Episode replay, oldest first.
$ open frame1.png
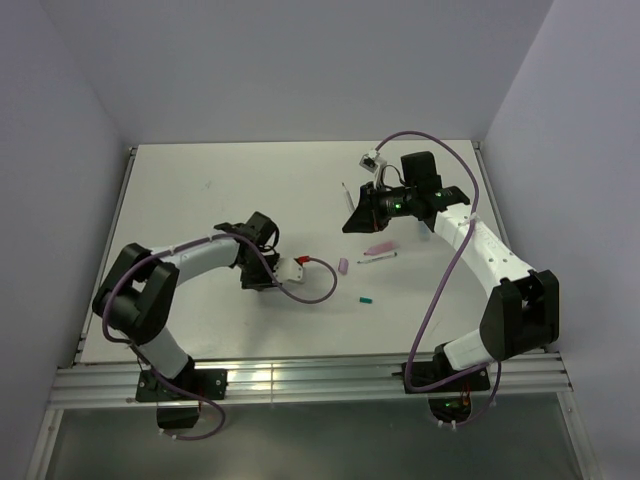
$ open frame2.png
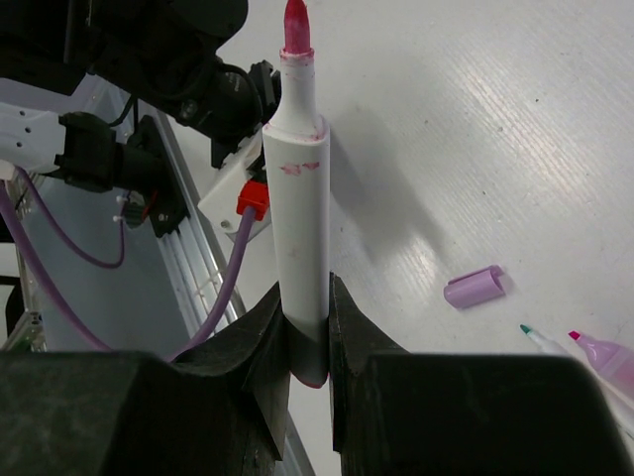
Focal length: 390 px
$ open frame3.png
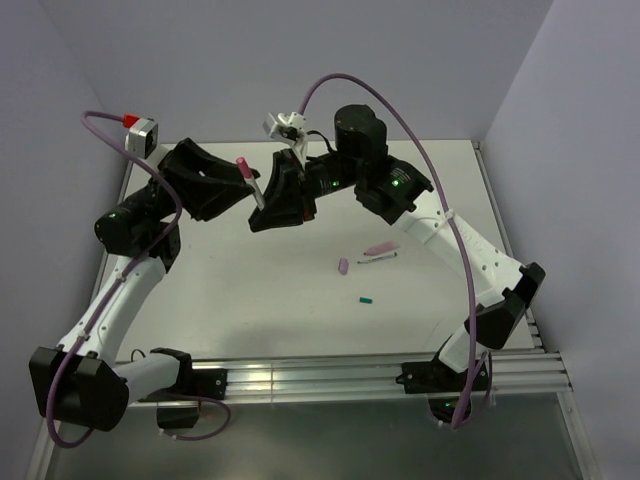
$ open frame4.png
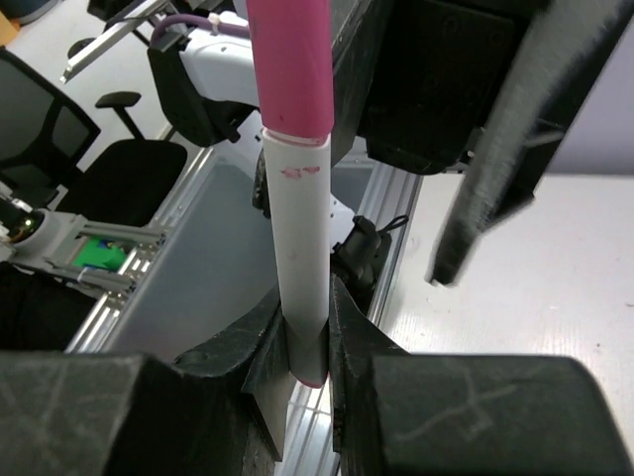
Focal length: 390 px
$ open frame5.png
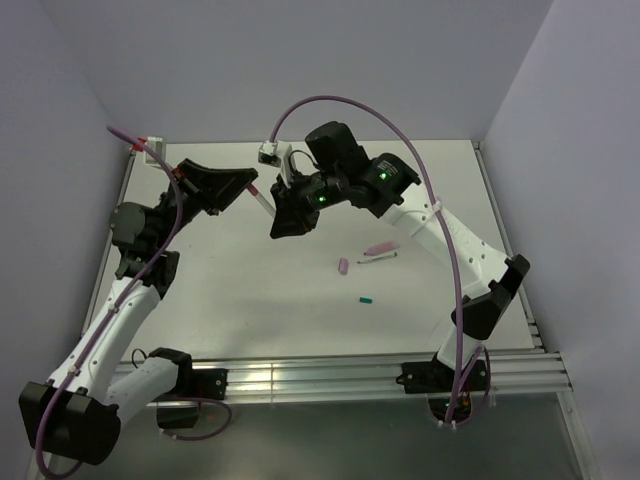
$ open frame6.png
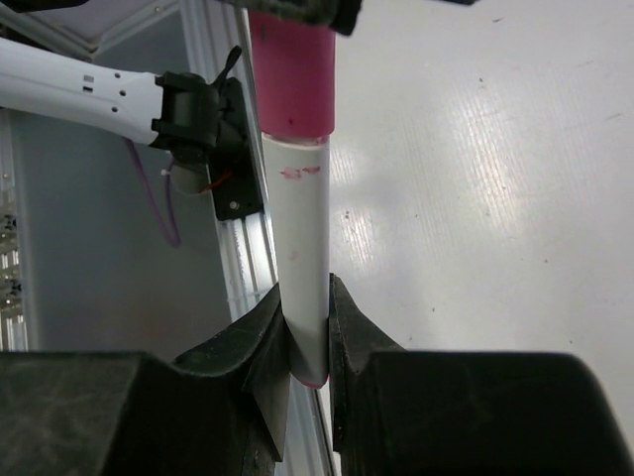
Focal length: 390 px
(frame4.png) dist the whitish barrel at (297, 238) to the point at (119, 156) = 185.5 centimetres
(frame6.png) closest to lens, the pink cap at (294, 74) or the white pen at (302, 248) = the pink cap
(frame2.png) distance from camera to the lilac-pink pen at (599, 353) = 25.1 centimetres
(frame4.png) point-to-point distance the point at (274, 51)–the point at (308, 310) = 6.4 centimetres
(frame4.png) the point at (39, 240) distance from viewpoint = 88.6 centimetres
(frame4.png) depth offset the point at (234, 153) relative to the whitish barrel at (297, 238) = 33.7 centimetres
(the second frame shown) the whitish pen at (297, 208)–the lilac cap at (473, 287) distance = 24.4 centimetres
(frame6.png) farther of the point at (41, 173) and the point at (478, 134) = the point at (41, 173)
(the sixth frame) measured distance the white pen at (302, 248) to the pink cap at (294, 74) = 3.8 centimetres
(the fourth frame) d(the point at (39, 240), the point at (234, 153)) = 73.2 centimetres
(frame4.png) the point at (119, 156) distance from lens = 167.9 centimetres
